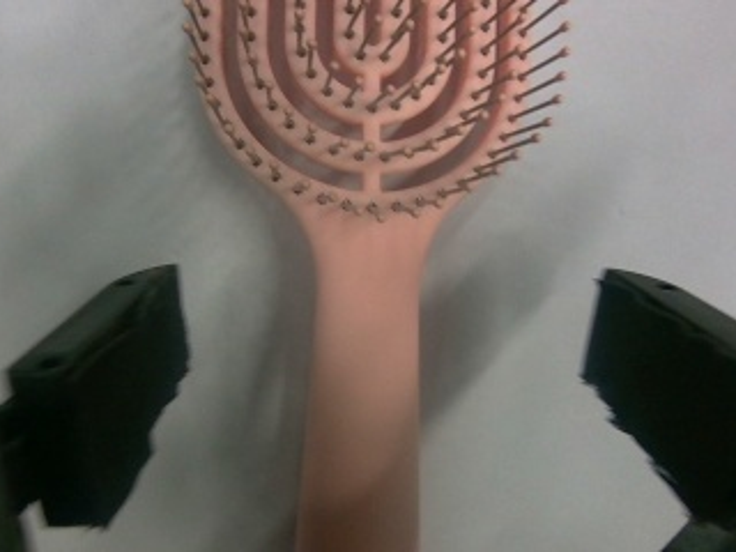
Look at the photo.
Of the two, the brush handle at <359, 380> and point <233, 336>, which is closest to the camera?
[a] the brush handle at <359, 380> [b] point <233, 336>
a
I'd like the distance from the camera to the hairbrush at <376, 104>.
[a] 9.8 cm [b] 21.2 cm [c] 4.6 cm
a
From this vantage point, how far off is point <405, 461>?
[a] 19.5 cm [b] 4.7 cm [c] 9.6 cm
c
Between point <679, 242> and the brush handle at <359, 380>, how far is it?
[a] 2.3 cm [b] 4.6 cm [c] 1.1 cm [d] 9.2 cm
d
